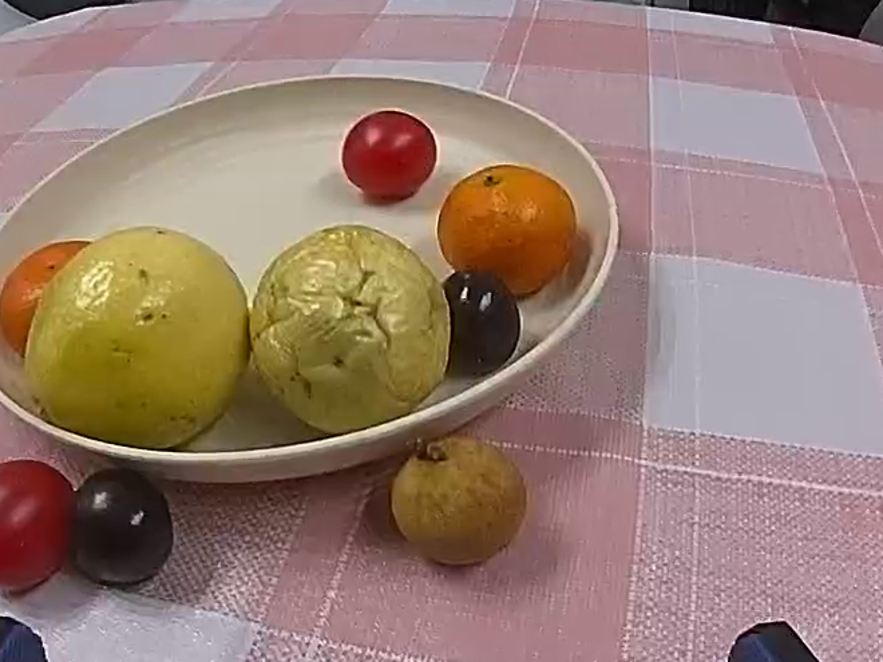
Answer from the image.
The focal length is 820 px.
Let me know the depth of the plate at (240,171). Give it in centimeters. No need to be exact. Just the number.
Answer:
30
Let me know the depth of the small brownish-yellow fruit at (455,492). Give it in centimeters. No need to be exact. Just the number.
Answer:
16
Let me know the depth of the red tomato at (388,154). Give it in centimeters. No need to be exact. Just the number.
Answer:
26
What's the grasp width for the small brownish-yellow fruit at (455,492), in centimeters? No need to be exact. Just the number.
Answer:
3
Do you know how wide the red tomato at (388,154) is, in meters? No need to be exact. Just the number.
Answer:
0.03
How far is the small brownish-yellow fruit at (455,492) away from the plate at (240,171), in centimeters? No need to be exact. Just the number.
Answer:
19
